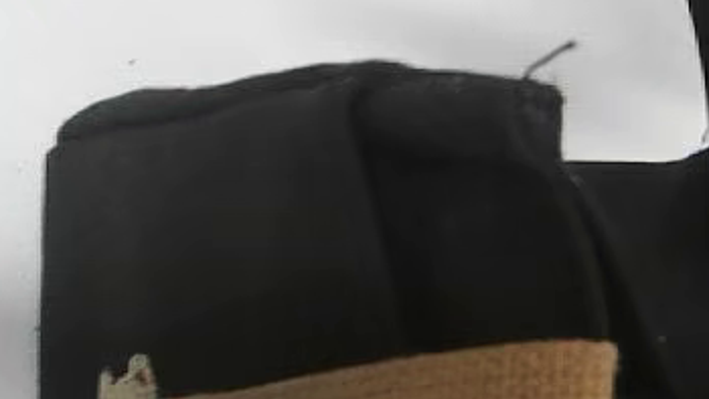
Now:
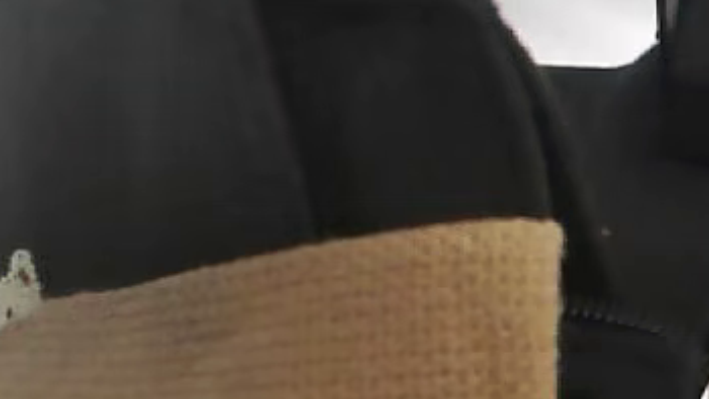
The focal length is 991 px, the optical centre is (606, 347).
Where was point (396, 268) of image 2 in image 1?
[471, 380]
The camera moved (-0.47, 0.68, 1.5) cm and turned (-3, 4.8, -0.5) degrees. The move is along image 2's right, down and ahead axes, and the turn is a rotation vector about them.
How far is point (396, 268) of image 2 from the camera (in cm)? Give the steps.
Same point in image 1: (471, 380)
Lens distortion: small
Without the rotation = (471, 380) rotated by (3, -4.8, 0.5) degrees = (385, 327)
Parallax in y = 327 - 268 = 59 px
Pixels from centre = 327 - 347 = -20 px
Depth = (focal length * move down - pixels from centre * move ahead) / parallax = (991 * 0.68 - (-20) * 1.5) / 59 = (673.88 - (-30)) / 59 = 703.88 / 59 = 11.9 cm
